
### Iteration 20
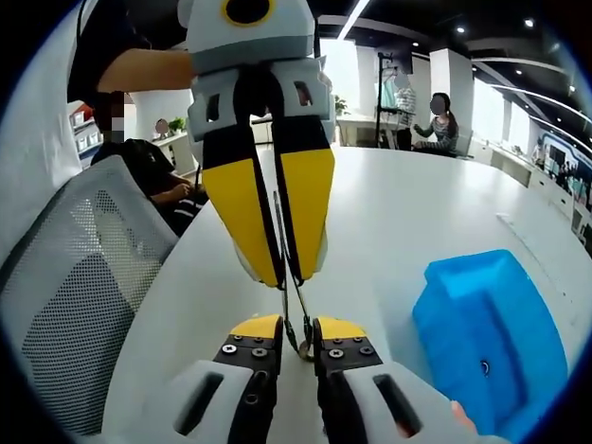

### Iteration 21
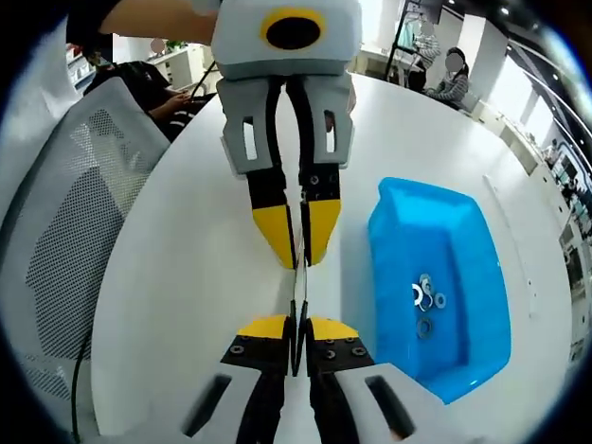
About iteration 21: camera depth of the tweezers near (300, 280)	149 mm
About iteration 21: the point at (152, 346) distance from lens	106 mm
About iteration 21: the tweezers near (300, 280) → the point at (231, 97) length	136 mm
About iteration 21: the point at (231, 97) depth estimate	97 mm
